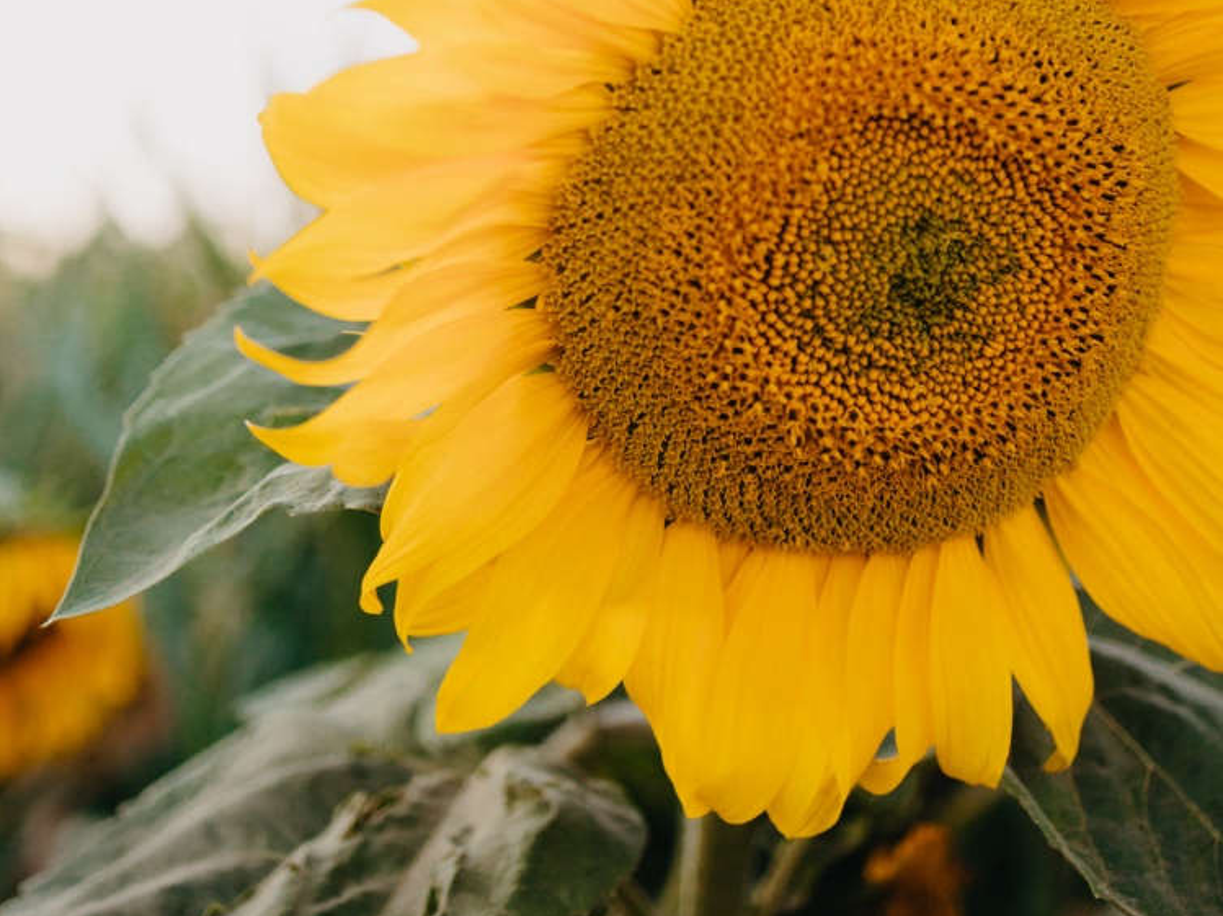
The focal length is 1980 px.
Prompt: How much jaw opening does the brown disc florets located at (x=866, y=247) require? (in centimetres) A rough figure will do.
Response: Approximately 12 cm.

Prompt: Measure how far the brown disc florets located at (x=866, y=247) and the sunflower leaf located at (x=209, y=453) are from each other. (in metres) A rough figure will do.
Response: Approximately 0.15 m.

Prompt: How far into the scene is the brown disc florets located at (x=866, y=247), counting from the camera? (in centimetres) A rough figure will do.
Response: Approximately 40 cm.

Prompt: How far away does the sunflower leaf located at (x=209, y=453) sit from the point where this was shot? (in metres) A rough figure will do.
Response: Approximately 0.45 m.

